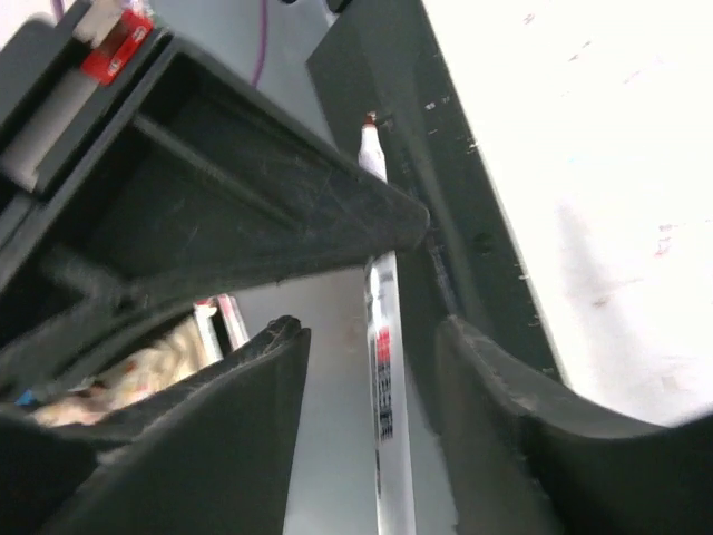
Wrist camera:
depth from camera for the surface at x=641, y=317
9.2 inches
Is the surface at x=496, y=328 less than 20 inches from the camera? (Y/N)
Y
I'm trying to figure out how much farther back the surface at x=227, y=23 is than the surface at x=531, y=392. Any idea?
17.3 inches
